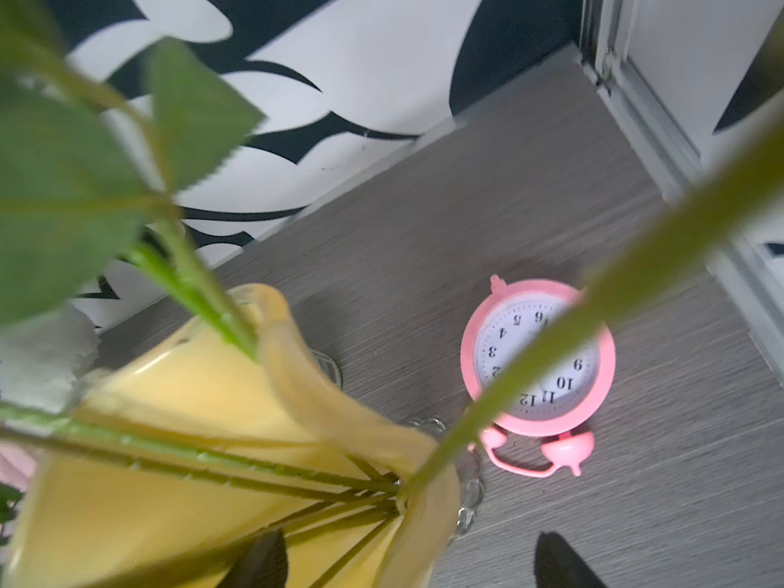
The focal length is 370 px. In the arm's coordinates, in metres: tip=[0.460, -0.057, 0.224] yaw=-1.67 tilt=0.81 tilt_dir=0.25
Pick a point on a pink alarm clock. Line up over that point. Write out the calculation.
Pink alarm clock: pixel (521, 307)
Spot straight below the gripper: (439, 541)
Offset right in the image ≈ 0.012 m
Offset up in the image ≈ 0.121 m
Image right, in the arm's axes = (cos(yaw), sin(yaw)) = (cos(-1.67), sin(-1.67)) = (-0.099, -0.995)
Image up, in the arm's axes = (-sin(yaw), cos(yaw)) = (0.995, -0.099)
Move = offset right × image right + offset up × image up = 0.012 × (-0.099, -0.995) + 0.121 × (0.995, -0.099) = (0.119, -0.024) m
Goal = tip + move = (0.460, -0.057) + (0.119, -0.024) = (0.579, -0.081) m
Length of the move = √(0.119² + (-0.024)²) = 0.121 m
Already lined up (within 0.02 m)? 0.121 ≥ 0.02, so no
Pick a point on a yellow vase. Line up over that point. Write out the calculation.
Yellow vase: pixel (105, 520)
Spot straight below the gripper: (439, 541)
Offset right in the image ≈ -0.113 m
Offset up in the image ≈ 0.001 m
Image right, in the arm's axes = (cos(yaw), sin(yaw)) = (cos(-1.67), sin(-1.67)) = (-0.099, -0.995)
Image up, in the arm's axes = (-sin(yaw), cos(yaw)) = (0.995, -0.099)
Move = offset right × image right + offset up × image up = -0.113 × (-0.099, -0.995) + 0.001 × (0.995, -0.099) = (0.012, 0.112) m
Goal = tip + move = (0.460, -0.057) + (0.012, 0.112) = (0.472, 0.055) m
Length of the move = √(0.012² + 0.112²) = 0.113 m
Already lined up (within 0.02 m)? 0.113 ≥ 0.02, so no
